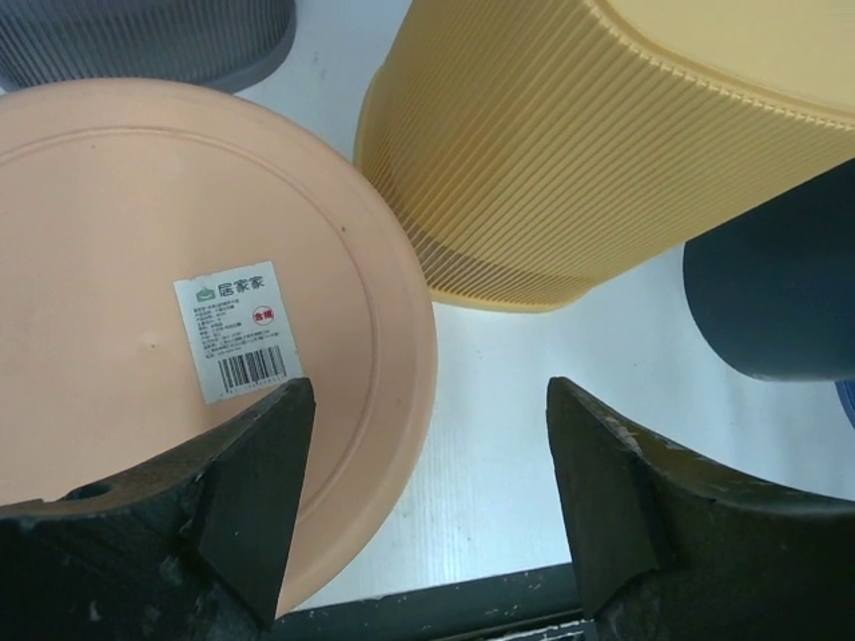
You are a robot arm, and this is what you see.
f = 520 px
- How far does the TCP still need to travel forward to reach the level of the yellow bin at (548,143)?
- 5.2 in
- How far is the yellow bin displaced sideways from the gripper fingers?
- right 2.2 in
